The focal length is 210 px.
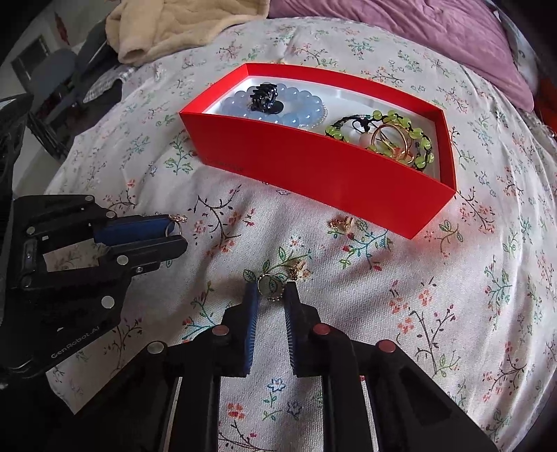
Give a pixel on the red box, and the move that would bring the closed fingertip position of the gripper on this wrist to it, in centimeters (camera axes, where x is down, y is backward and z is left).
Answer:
[323,173], offset (-7.2, 1.1, -2.8)

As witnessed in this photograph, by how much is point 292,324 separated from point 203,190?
0.122 meters

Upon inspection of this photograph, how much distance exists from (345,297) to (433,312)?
2.37 inches

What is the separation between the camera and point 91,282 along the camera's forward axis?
7.6cm

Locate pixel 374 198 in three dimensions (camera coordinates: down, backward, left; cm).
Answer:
(-2.1, -11.3, -5.9)

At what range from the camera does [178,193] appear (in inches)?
6.42

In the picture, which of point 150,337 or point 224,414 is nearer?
point 224,414

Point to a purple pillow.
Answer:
(417,31)

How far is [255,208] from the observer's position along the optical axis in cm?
14.6

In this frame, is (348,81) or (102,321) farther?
(348,81)

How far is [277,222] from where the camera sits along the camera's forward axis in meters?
0.140

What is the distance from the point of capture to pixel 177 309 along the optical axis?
12.3cm

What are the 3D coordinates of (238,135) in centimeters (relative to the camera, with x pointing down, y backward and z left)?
(-6.3, -12.4, 2.2)

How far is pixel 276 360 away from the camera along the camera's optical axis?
107mm

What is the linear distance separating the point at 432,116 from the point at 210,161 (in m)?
0.187

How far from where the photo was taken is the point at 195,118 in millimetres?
125

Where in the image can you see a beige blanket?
(181, 24)

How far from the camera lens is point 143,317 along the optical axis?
122 millimetres

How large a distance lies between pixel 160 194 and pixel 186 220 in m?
0.041

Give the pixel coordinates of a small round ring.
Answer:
(268, 284)

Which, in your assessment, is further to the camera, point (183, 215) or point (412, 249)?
point (183, 215)
